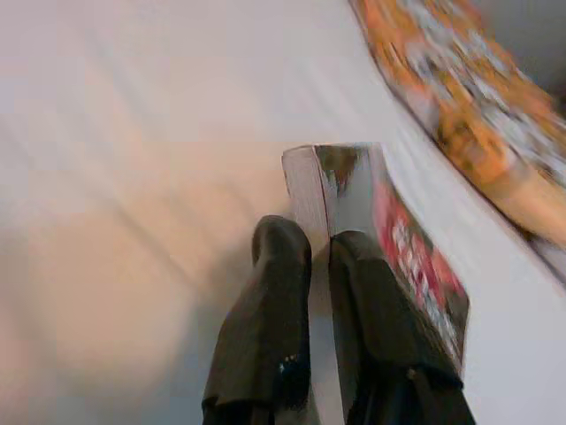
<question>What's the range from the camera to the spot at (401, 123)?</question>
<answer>14.6 inches</answer>
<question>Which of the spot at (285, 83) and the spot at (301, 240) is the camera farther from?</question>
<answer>the spot at (285, 83)</answer>
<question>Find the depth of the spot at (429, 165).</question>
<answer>13.9 inches</answer>
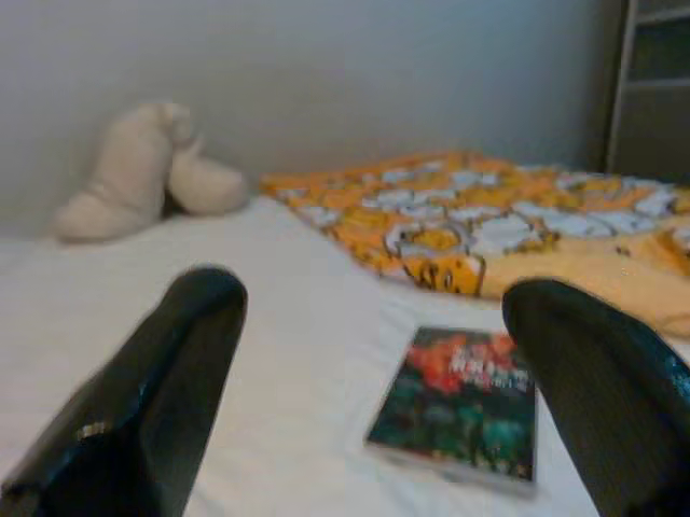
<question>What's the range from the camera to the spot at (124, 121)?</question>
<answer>39.5 inches</answer>
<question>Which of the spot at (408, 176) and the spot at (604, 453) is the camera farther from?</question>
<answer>the spot at (408, 176)</answer>
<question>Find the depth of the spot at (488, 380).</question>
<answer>17.4 inches</answer>
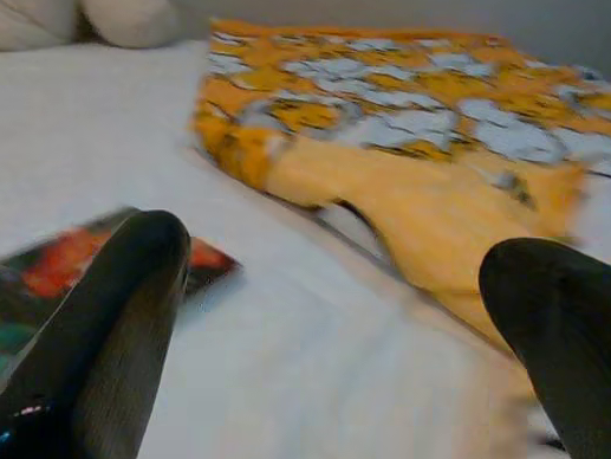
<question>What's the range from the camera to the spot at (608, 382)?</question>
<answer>2.7 inches</answer>
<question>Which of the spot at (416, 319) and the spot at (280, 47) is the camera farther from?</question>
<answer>the spot at (280, 47)</answer>
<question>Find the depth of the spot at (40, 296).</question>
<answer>12.0 inches</answer>
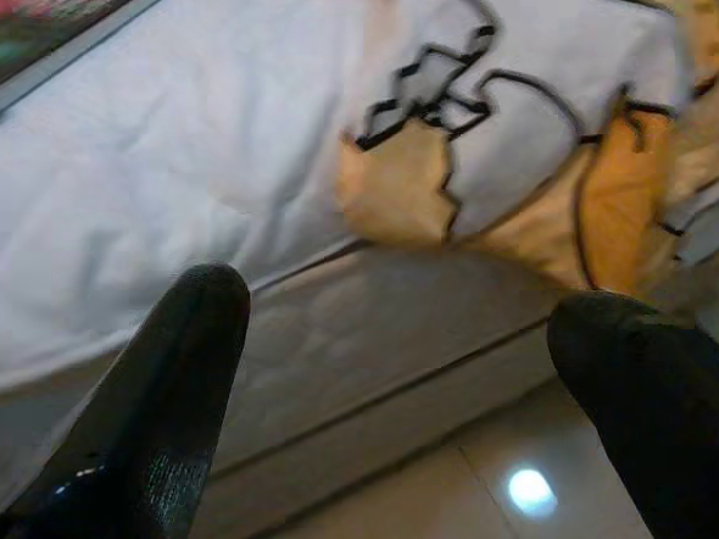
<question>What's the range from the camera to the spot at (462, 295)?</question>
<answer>17.1 inches</answer>
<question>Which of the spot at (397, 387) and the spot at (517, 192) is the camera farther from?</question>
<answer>the spot at (397, 387)</answer>
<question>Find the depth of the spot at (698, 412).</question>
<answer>2.5 inches</answer>
